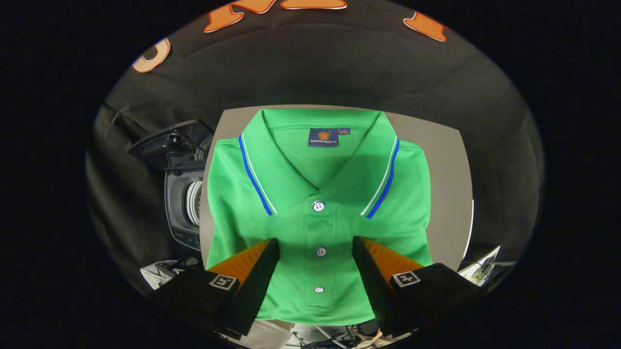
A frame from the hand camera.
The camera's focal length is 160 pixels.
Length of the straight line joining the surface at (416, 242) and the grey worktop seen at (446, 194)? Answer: 3.9 inches
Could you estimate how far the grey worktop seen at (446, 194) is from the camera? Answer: 6.4 inches
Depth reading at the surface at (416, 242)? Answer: 5.0 inches
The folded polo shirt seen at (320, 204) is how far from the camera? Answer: 5.4 inches
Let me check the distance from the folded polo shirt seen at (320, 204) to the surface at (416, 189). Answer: 4.1 inches
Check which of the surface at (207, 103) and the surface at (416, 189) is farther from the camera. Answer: The surface at (207, 103)
